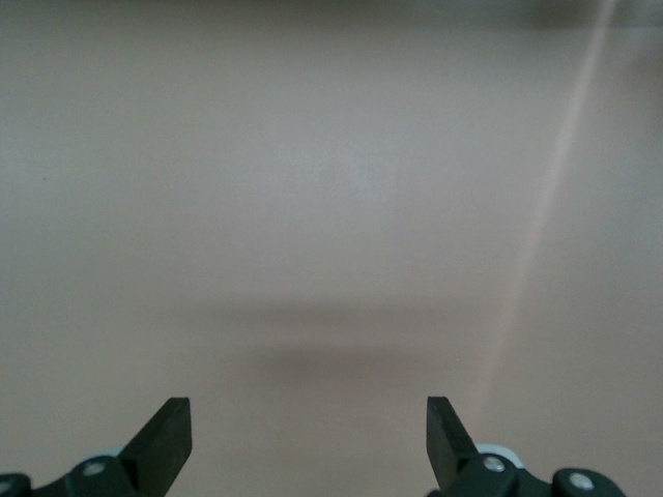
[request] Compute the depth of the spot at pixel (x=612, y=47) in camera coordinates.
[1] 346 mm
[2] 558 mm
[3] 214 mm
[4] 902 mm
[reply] 2
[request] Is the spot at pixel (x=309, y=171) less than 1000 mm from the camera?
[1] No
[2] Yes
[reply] 2
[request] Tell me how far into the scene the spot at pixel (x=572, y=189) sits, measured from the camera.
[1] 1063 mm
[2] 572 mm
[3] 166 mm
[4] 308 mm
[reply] 2
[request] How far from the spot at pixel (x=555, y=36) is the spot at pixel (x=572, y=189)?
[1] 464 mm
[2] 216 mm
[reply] 2
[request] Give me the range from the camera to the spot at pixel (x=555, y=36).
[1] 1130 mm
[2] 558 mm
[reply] 2
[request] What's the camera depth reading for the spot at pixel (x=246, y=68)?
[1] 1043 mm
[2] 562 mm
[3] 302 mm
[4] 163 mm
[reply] 2
